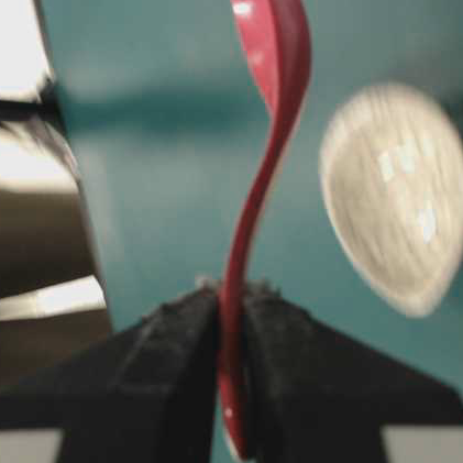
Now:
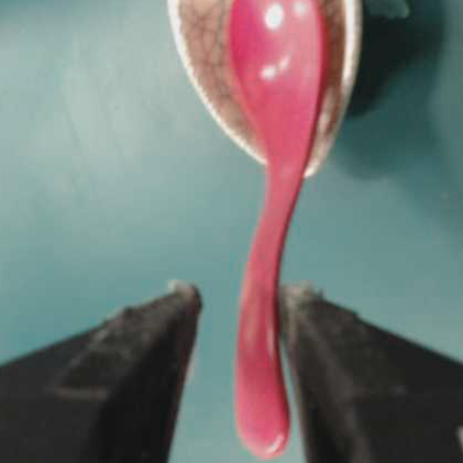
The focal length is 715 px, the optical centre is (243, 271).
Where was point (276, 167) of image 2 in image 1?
moved
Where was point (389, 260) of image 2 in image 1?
out of view
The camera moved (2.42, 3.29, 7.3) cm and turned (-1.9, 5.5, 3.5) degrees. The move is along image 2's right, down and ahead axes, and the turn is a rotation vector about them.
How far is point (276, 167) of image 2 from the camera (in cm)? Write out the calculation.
Same point in image 1: it moved, so can't triangulate
Depth by eye ≈ 18.9 cm
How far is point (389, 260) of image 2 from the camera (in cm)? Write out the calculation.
Same point in image 1: out of view, so can't triangulate
Depth by eye ≈ 22.9 cm
